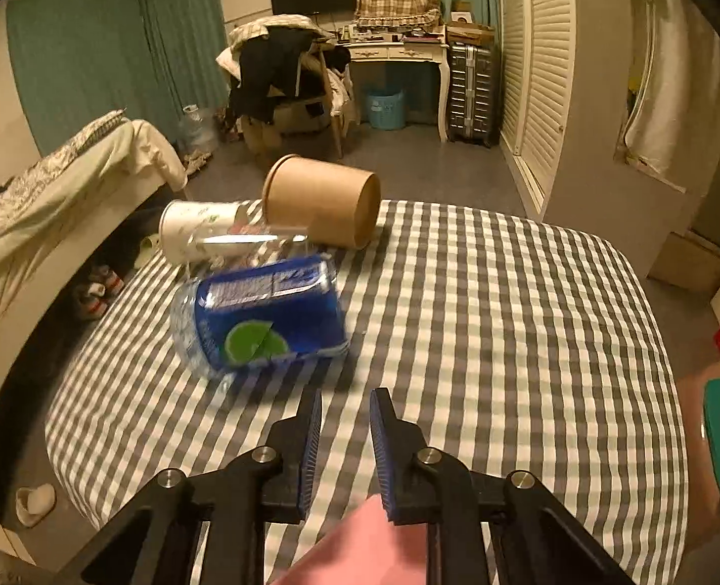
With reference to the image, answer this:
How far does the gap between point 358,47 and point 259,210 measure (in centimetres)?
195.3

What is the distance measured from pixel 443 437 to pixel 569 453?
8.9cm

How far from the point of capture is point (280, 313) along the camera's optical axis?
17.4 cm

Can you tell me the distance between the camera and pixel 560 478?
0.136 meters

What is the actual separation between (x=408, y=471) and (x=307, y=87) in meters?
1.752

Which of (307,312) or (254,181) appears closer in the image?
(307,312)

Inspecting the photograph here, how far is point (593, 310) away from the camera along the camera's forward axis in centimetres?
22.4

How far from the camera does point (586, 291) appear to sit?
24.0cm

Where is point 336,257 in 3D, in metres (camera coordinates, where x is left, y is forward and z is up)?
(0.022, 0.292, 0.033)

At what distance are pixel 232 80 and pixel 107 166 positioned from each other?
0.832m

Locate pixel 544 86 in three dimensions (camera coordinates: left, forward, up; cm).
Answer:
(-80.5, 95.1, 90.6)

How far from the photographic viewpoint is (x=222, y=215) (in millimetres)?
275

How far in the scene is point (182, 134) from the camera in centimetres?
205.5

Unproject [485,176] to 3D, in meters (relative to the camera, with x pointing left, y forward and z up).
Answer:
(-0.691, 1.535, 0.645)

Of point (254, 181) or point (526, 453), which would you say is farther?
point (254, 181)

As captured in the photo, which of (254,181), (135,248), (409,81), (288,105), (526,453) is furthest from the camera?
(409,81)

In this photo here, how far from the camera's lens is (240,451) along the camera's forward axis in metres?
0.169

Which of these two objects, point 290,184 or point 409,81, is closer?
point 290,184

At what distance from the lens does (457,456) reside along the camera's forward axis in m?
0.159

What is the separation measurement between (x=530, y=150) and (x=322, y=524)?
5.523ft

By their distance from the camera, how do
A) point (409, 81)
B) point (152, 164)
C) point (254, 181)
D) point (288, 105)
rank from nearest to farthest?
point (152, 164) → point (288, 105) → point (254, 181) → point (409, 81)

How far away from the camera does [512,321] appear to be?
0.737 ft

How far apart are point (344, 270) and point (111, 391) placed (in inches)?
9.54
